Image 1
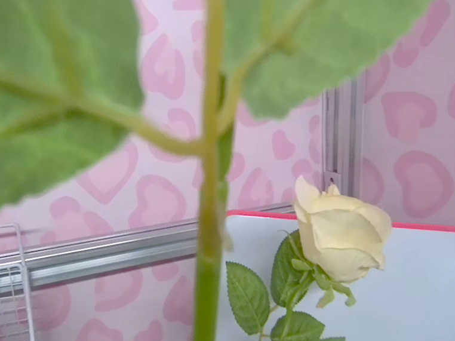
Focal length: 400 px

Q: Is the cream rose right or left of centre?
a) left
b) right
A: b
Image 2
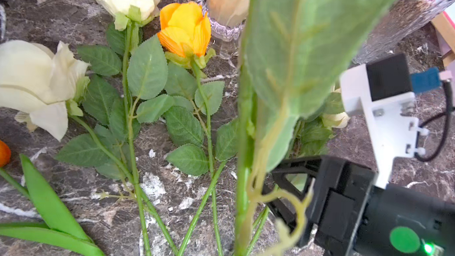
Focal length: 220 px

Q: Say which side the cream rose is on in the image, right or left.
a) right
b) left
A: b
